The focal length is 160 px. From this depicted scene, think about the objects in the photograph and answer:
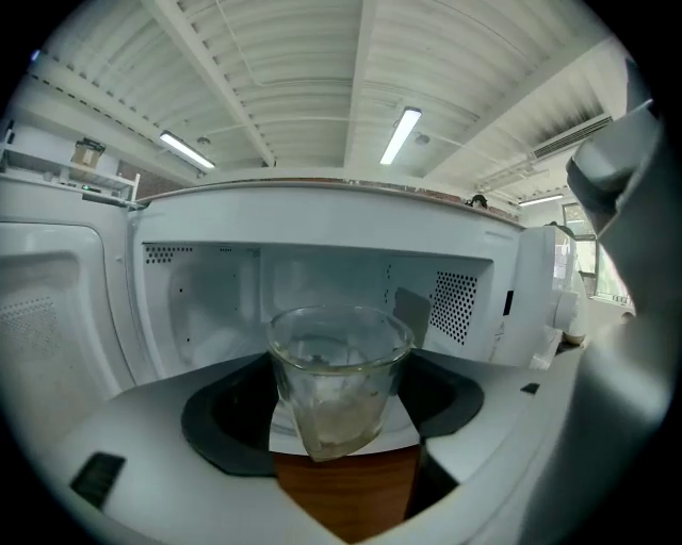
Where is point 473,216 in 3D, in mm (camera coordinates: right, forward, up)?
(107, 103, 43)

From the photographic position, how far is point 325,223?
0.096m

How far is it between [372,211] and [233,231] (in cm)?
9.1

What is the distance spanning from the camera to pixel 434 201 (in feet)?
0.330

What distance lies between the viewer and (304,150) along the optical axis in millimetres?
2677

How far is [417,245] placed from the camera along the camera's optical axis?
101 millimetres

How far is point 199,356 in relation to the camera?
0.498ft

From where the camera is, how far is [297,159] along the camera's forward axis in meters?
2.948

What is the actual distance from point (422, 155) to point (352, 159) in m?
1.417

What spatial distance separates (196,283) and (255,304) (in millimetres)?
161

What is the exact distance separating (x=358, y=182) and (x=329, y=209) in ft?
11.375

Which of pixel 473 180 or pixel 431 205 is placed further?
pixel 473 180

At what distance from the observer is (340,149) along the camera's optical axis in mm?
2637

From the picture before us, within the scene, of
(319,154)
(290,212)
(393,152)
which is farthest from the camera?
(319,154)

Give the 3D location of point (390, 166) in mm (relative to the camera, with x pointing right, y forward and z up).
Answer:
(1098, 3036, 2261)

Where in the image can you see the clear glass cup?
(339,378)

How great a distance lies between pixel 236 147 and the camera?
2.298 metres

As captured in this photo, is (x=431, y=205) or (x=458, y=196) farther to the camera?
(x=458, y=196)
